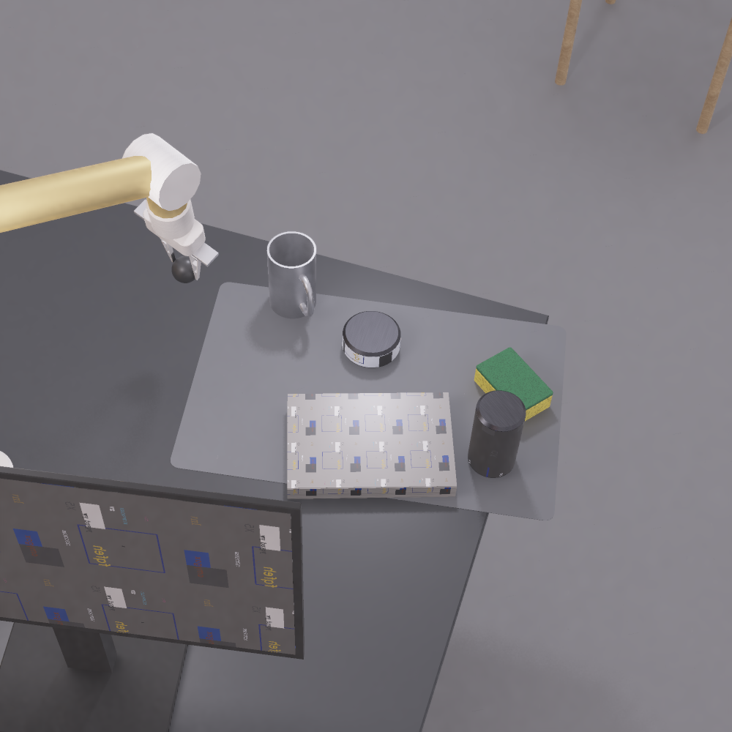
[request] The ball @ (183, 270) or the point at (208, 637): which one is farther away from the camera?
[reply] The ball @ (183, 270).
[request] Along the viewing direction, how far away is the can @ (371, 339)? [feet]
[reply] About 6.0 feet.
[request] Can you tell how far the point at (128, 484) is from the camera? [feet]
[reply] About 3.8 feet.
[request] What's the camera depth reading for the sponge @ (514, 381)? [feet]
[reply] About 5.9 feet.
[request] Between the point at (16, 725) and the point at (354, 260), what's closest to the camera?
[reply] The point at (16, 725).
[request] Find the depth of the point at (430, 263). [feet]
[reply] About 9.4 feet.
